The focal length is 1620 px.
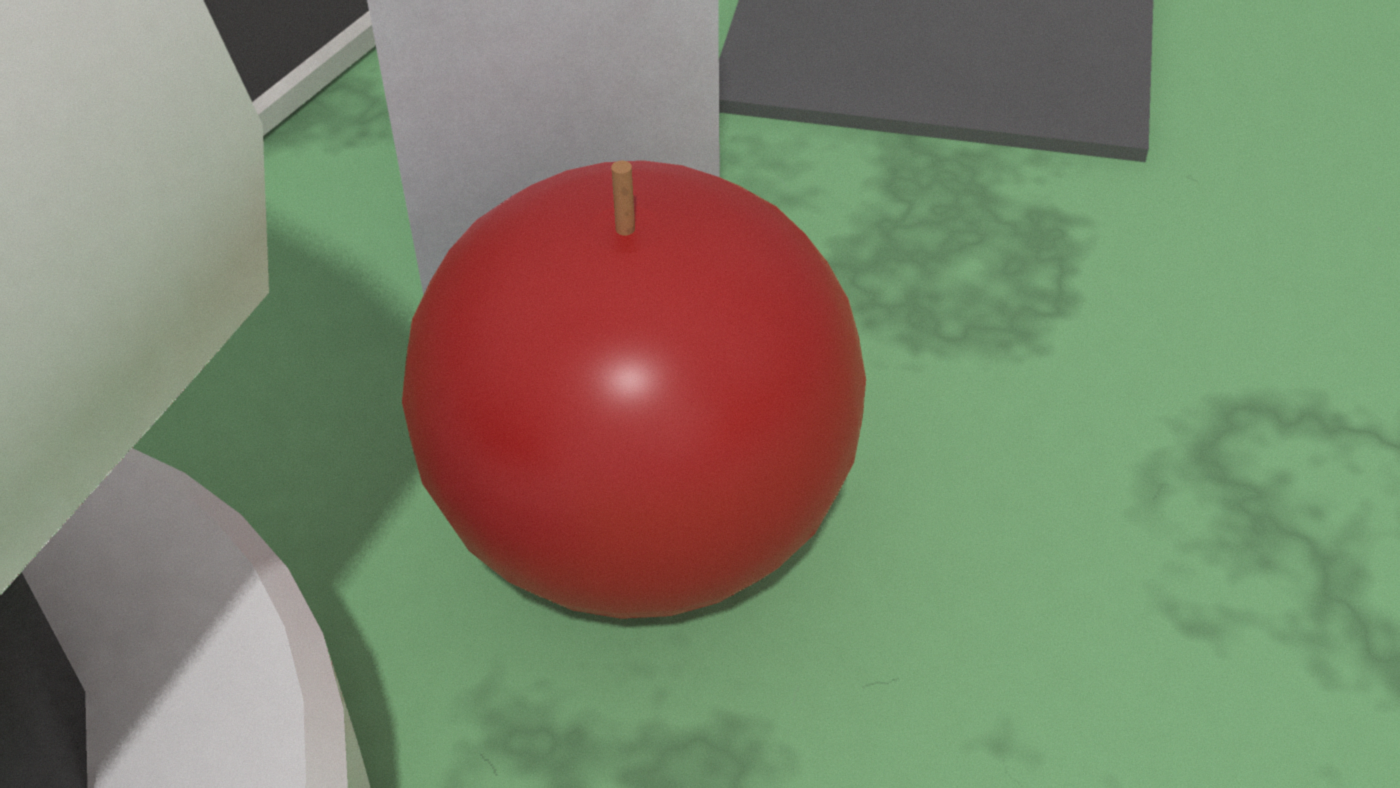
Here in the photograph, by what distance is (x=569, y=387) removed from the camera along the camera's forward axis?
7.84 inches

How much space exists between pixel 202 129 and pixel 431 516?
123 mm

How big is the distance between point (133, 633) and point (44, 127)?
0.09 m

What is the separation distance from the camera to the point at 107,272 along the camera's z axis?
0.427ft

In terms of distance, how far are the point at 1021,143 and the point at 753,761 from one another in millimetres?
144

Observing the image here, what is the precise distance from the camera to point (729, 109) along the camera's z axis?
32.1 cm

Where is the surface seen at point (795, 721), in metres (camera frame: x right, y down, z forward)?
(0.013, 0.046, 0.227)

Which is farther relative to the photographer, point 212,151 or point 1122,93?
point 1122,93

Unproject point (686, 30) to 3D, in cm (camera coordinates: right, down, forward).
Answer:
(-0.2, -5.4, 24.3)

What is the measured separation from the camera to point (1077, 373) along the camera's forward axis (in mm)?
272

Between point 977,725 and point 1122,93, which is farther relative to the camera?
point 1122,93

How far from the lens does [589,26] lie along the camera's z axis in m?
0.24

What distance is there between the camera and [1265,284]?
28.6 centimetres

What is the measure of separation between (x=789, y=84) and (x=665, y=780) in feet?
0.51

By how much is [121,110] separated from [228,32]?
8.31 inches

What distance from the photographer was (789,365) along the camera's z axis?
0.21 meters

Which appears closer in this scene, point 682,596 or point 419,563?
point 682,596

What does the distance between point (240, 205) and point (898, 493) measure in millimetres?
134

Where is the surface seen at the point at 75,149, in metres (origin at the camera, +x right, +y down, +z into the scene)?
(-0.048, -0.019, 0.126)

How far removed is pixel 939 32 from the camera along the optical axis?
334 millimetres

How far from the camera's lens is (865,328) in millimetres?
280

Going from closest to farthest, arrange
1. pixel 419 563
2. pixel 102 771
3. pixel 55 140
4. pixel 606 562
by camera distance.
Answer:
1. pixel 55 140
2. pixel 102 771
3. pixel 606 562
4. pixel 419 563

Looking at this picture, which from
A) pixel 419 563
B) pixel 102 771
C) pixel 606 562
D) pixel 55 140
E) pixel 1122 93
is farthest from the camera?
pixel 1122 93
